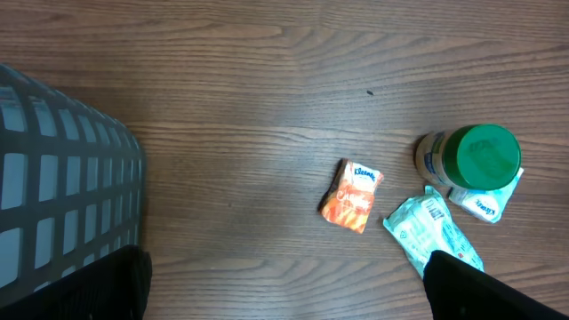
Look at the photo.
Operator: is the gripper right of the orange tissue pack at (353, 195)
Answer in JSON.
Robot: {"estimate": false}
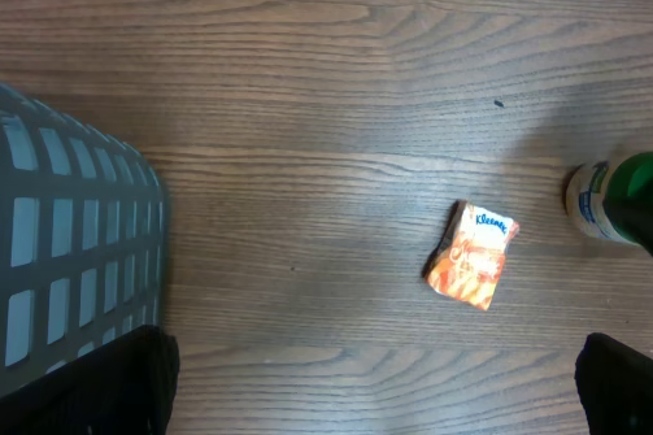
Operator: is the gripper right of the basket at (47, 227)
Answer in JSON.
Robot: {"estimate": true}
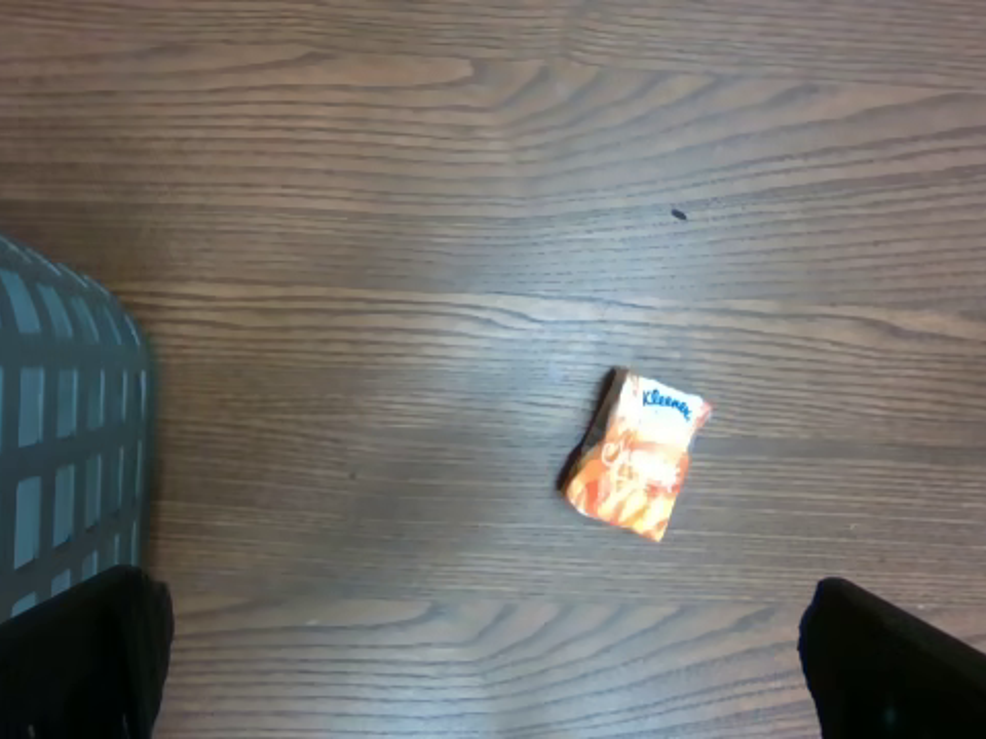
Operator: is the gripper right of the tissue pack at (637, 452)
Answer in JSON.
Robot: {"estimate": false}
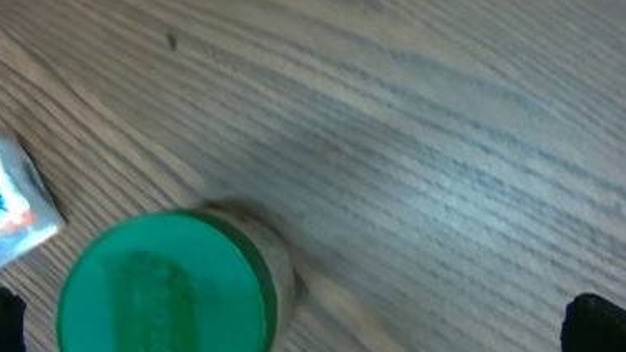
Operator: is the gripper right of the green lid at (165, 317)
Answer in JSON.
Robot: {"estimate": true}
